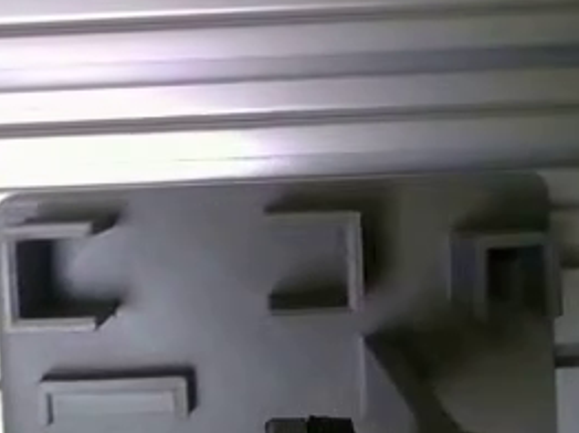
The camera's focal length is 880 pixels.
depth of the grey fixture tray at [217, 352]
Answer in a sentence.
The grey fixture tray at [217, 352] lies at roughly 34.1 cm from the camera.

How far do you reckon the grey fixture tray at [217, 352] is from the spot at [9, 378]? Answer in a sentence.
The vector from the grey fixture tray at [217, 352] to the spot at [9, 378] has a length of 8.2 cm.

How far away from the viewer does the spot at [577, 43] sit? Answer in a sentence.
Looking through the camera, the spot at [577, 43] is about 34.6 cm away.

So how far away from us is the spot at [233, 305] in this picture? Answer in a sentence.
The spot at [233, 305] has a depth from the camera of 34.0 cm.

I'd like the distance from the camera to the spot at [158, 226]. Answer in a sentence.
The distance from the camera to the spot at [158, 226] comes out to 33.8 cm.

